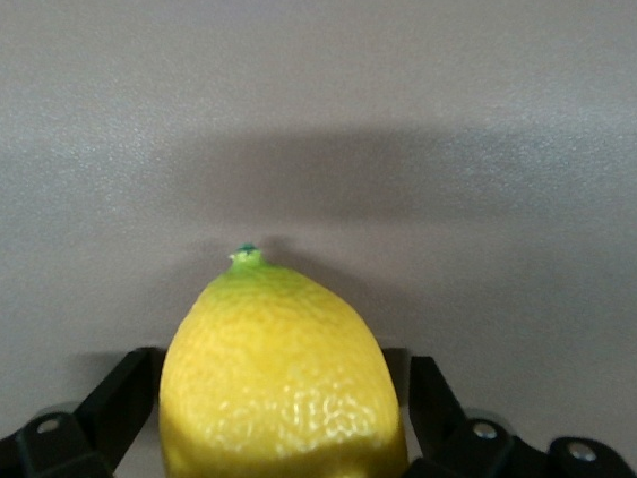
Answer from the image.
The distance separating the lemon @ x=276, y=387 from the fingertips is 7.4 centimeters.
